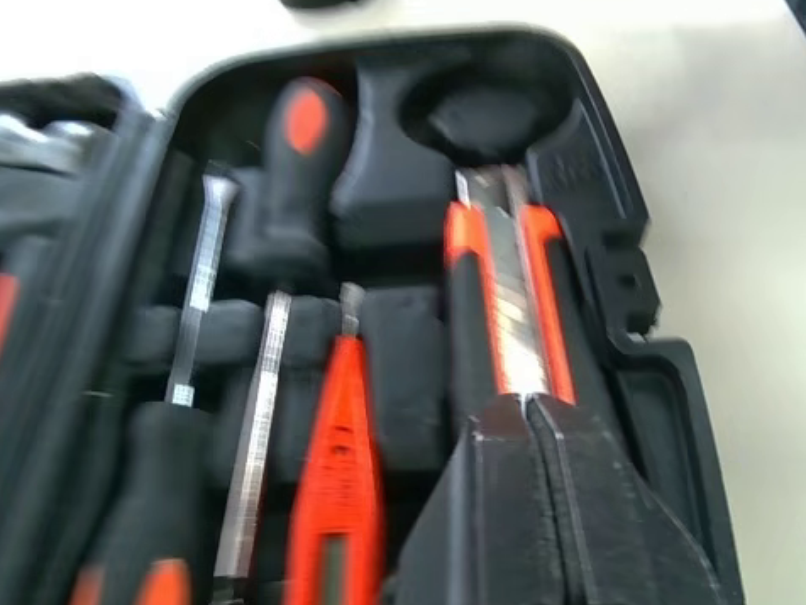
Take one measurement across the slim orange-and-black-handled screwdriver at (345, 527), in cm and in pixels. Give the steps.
Physical size ≈ 1.7 cm
Edge pixels: (291, 522), (381, 531)
Size in the image = √((381 - 291)² + (531 - 522)²) = 90 px
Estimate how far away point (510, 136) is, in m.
0.20
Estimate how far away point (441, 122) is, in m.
0.20
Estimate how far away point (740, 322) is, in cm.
17.9
